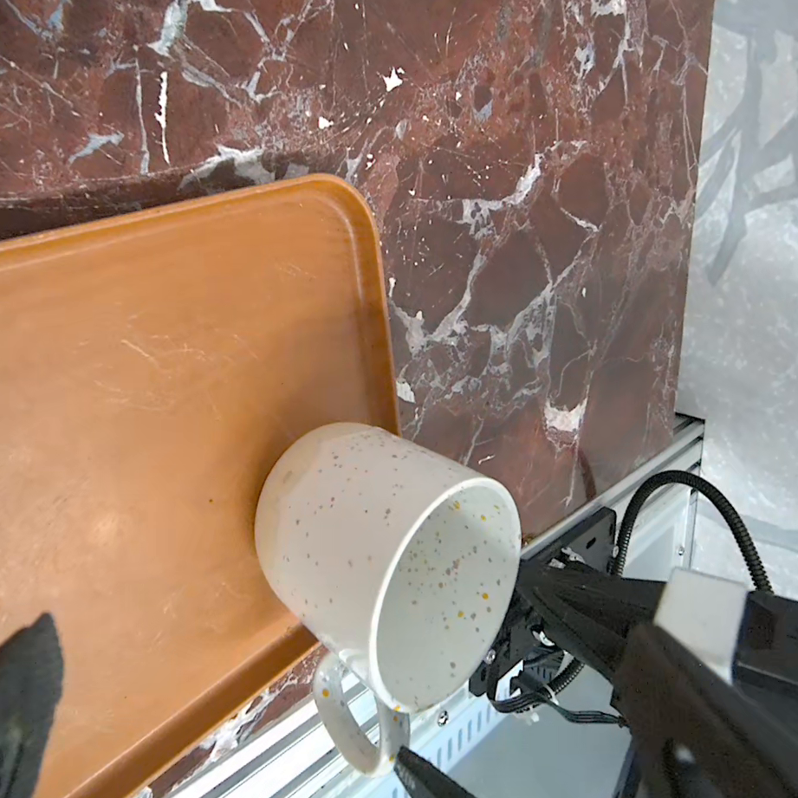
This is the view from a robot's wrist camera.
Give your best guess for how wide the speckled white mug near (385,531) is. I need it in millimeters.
109

